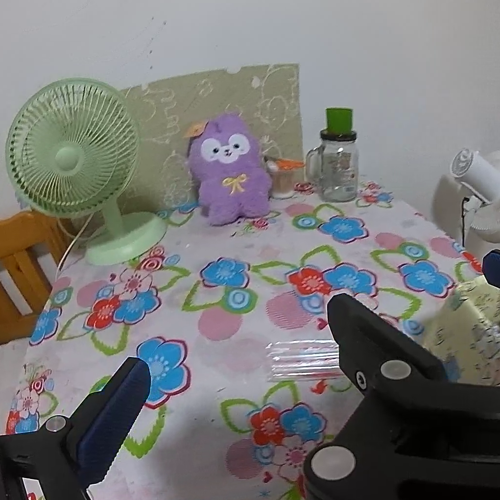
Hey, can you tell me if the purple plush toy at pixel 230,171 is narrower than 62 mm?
Nope

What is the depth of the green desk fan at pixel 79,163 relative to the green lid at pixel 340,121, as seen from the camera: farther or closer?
Closer

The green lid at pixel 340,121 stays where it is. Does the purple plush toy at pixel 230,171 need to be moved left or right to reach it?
Right

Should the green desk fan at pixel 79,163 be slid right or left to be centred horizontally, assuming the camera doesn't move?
Right

